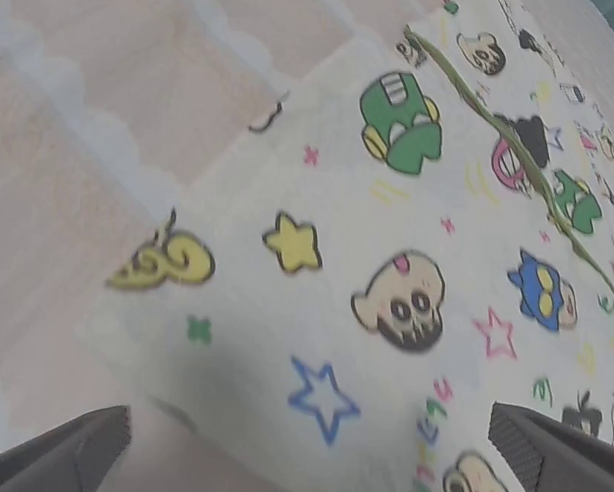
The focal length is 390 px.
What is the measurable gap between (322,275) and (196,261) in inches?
1.69

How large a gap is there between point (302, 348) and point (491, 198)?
0.433 ft

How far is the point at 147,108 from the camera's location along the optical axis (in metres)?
0.121

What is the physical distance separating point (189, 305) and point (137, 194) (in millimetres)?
38

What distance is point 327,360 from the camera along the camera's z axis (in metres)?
0.120

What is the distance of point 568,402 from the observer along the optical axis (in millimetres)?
169

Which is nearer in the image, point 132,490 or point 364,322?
point 132,490

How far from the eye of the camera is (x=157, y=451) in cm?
9.2

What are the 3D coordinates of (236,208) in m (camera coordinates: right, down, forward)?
(-0.023, -0.012, 0.124)

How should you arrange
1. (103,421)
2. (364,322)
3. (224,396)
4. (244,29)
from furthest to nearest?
(244,29) → (364,322) → (224,396) → (103,421)

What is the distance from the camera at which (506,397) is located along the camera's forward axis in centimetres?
15.0

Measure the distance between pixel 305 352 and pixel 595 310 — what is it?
0.198m

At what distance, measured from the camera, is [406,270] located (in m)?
0.149

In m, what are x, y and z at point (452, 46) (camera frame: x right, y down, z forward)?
(0.096, -0.130, 0.225)

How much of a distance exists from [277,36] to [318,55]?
2.2 centimetres

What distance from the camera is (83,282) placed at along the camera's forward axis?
9.6 centimetres

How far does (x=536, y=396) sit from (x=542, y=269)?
0.226ft

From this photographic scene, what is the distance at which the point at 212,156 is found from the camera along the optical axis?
12.7 cm

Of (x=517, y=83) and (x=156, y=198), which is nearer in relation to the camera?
(x=156, y=198)

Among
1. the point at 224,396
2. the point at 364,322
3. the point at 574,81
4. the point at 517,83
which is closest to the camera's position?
the point at 224,396

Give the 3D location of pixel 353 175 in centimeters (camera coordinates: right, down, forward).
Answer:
(1.9, -2.8, 15.2)

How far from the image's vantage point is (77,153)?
106 millimetres

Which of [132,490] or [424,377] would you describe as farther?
[424,377]
